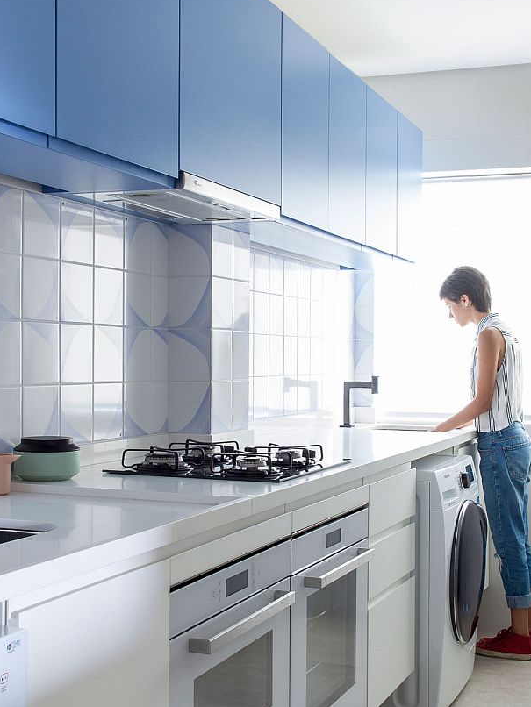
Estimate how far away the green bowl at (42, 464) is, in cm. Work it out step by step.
Edges: (13, 468), (80, 465)
Actual size ≈ 15.1 cm
Apparent size = sqrt((80 - 13)^2 + (468 - 465)^2) = 67 px
Focal length ≈ 1020 px
Distance = focal length * actual size / apparent size = 1020 * 15.1 / 67 = 229.9 cm
